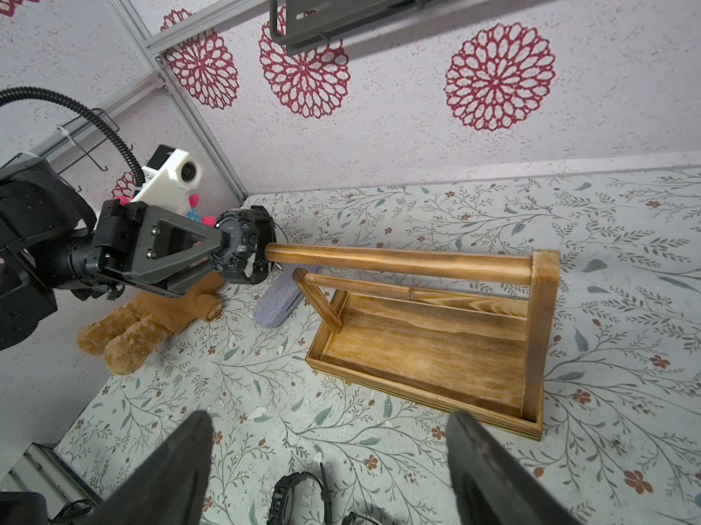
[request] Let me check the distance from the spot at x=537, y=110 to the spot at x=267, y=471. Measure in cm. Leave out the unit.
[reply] 68.4
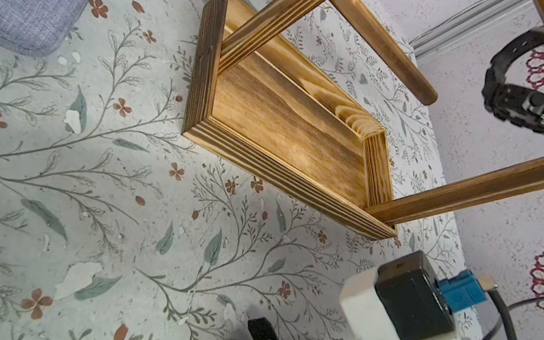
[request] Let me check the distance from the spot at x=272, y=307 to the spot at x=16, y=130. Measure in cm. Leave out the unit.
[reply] 22.7
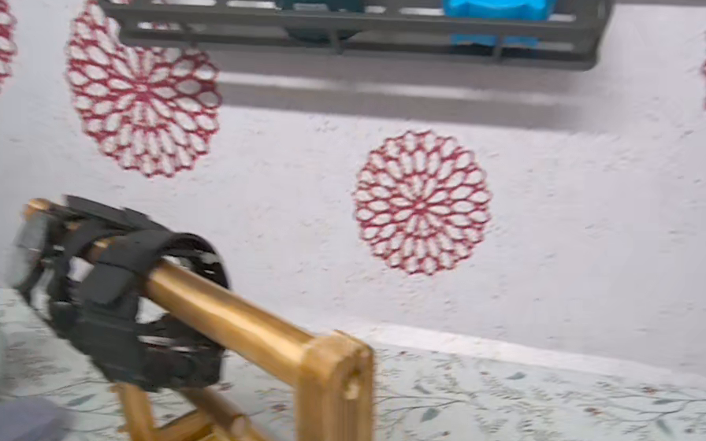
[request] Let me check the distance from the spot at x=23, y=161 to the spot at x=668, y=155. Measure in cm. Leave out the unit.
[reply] 82.4
